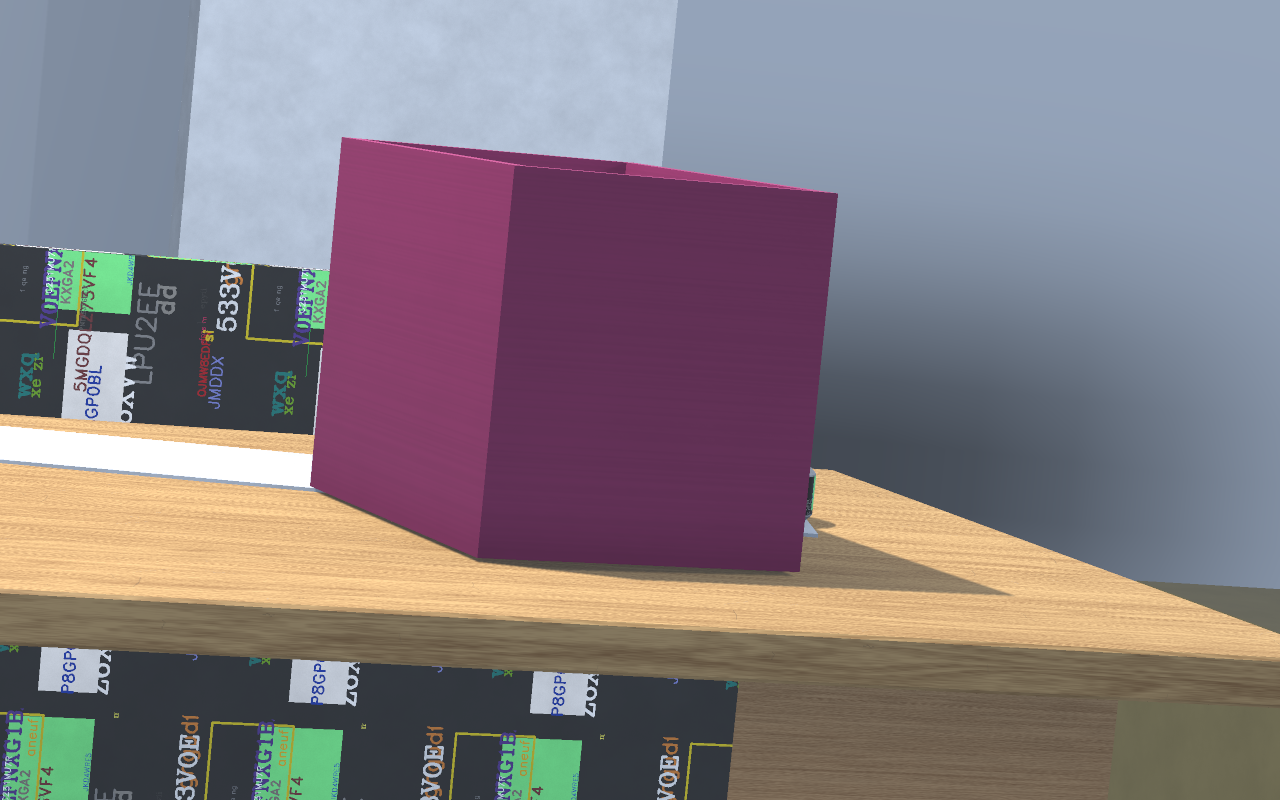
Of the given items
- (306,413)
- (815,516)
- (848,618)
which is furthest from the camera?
(306,413)

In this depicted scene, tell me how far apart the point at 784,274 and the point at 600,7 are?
12.107 ft

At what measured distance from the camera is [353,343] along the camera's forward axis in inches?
94.40

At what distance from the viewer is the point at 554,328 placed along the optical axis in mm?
2186

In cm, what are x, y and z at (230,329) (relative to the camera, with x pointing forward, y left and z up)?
(297.7, 31.2, 5.4)

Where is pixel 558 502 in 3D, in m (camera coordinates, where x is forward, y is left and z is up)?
(2.199, 0.046, -0.058)

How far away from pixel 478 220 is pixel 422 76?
3.635m

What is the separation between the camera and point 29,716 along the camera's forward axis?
2964 mm

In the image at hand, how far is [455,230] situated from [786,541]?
0.262 metres

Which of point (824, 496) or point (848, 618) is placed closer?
point (848, 618)

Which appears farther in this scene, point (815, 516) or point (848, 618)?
point (815, 516)

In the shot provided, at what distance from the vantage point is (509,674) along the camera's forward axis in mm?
3072

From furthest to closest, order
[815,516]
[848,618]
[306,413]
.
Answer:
[306,413], [815,516], [848,618]

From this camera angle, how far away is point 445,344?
7.382 feet

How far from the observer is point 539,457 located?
2192mm

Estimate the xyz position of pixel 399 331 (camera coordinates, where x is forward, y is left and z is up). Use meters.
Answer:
(2.323, 0.143, 0.041)

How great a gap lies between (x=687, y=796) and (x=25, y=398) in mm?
622

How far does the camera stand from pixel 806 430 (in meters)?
2.255

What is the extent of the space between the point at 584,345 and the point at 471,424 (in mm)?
78

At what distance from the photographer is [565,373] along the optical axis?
219.2 cm

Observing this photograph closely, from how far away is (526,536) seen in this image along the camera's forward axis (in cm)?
219.4

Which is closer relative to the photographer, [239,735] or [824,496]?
[824,496]

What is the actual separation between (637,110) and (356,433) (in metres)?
3.574
